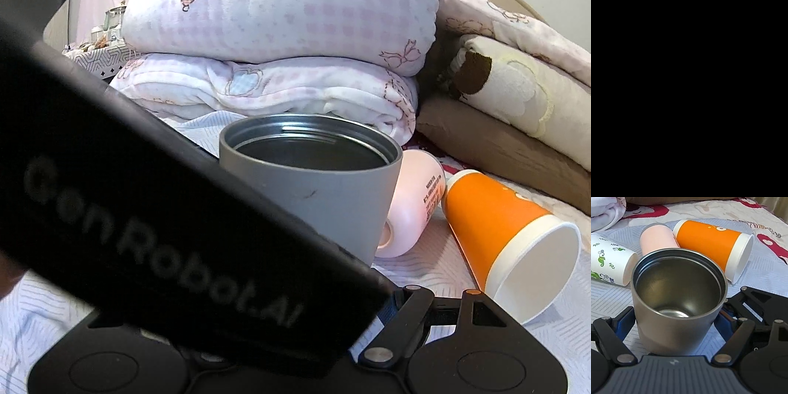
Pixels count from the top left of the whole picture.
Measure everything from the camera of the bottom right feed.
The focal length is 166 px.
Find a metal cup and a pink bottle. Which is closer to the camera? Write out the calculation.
Metal cup: at (679, 299), depth ≈ 15.6 cm
Pink bottle: at (658, 240), depth ≈ 24.4 cm
Depths: 15.6 < 24.4
Closer: metal cup
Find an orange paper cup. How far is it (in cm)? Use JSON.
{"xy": [713, 246], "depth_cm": 25.0}
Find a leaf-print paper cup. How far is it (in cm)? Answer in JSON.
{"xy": [604, 260], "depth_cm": 20.9}
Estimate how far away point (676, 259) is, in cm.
14.0
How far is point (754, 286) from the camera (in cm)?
27.5
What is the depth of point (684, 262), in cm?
14.1
